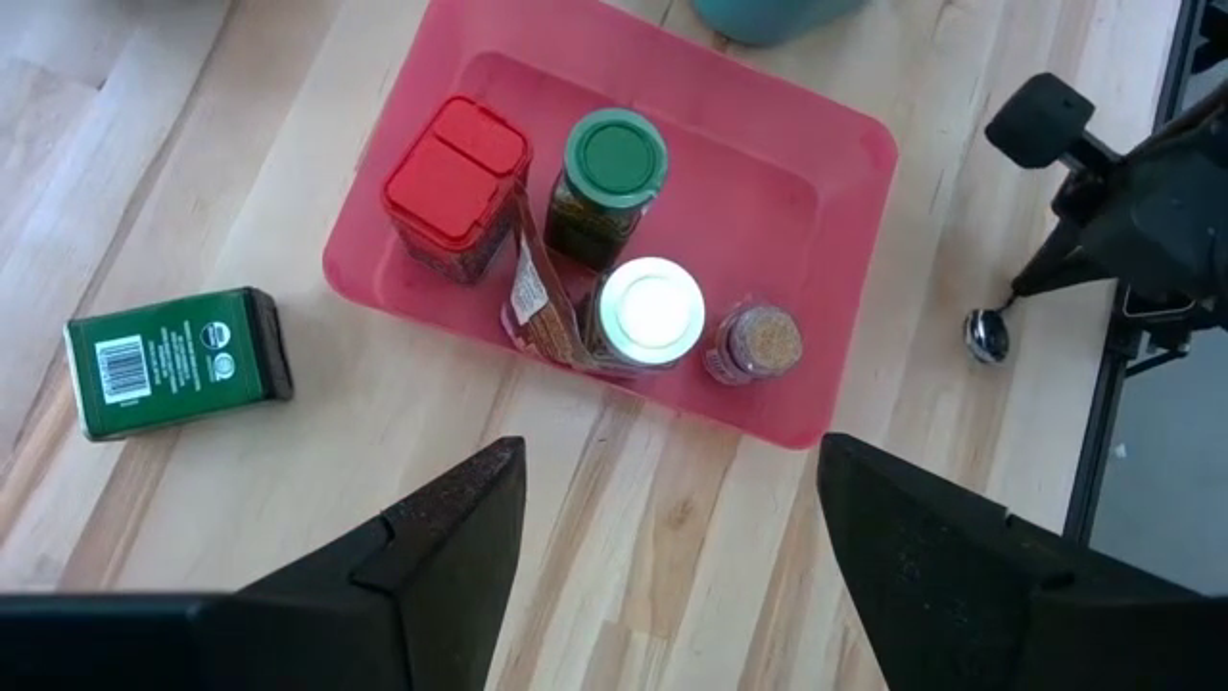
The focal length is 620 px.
How much distance lies between the white-lidded jar at x=651, y=311 and the red-lidded container at x=455, y=177, point to point?
105 millimetres

Can you tell whether the white-lidded jar at x=651, y=311 is broader than 30 millimetres? (Y/N)
Y

Determine the distance from the green box at x=179, y=359 to the green-lidded jar at x=614, y=175.
222 millimetres

Do you know how wide the green box is?
57 millimetres

In this picture, how far from the camera is the small spice jar at x=758, y=342?
317 millimetres

